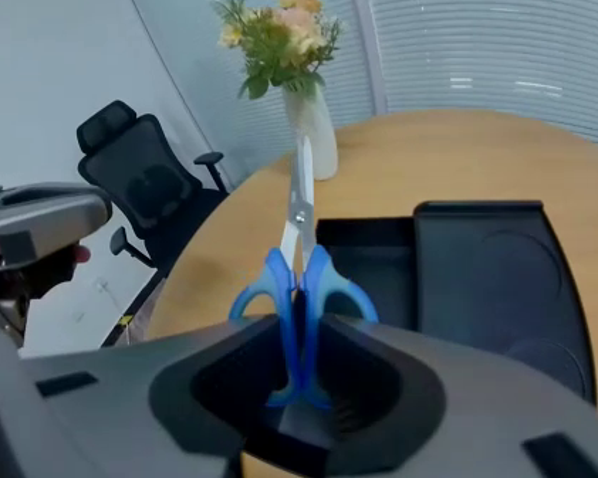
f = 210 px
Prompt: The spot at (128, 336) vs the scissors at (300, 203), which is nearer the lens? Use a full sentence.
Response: Of the spot at (128, 336) and the scissors at (300, 203), the lower depth value goes to the scissors at (300, 203).

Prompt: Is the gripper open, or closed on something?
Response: Closed on something

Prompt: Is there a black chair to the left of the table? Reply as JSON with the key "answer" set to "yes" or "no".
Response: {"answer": "yes"}

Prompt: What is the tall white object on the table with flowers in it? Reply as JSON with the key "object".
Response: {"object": "vase"}

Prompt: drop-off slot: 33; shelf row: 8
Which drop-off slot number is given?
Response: The drop-off slot is number 33.

